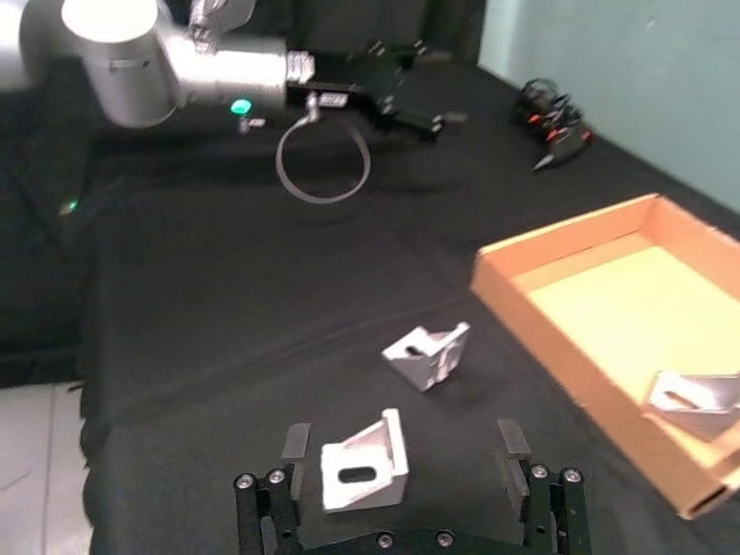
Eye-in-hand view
The estimated depth of the iron located at (364, 463) from the camera is 9.8 inches.
Looking through the camera, point (449, 393) is about 11.6 inches away.
Measured from the camera, point (463, 467) is 10.2 inches away.
Relative to the camera, point (169, 290) sits at a depth of 13.7 inches.
The camera is separated from point (423, 161) by 20.3 inches.
The camera's distance to point (370, 511) comes out to 9.4 inches.
The photo places point (394, 308) at a depth of 13.6 inches.
From where the picture was taken, point (688, 350) is about 12.9 inches away.
